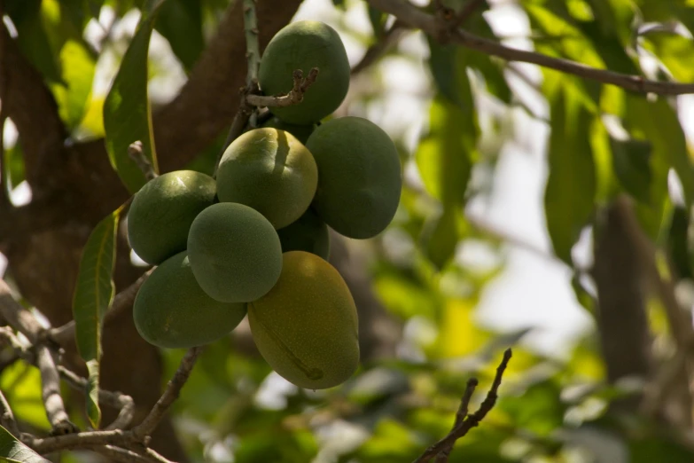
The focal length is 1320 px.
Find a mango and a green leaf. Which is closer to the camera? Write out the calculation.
Mango: pixel (307, 324), depth ≈ 91.0 cm
Green leaf: pixel (94, 302), depth ≈ 102.4 cm
Depths: 91.0 < 102.4
Answer: mango
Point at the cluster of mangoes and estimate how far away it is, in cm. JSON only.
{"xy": [271, 223], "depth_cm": 92.4}
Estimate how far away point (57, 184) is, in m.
1.410
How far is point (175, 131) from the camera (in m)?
1.395
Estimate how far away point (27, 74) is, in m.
1.406
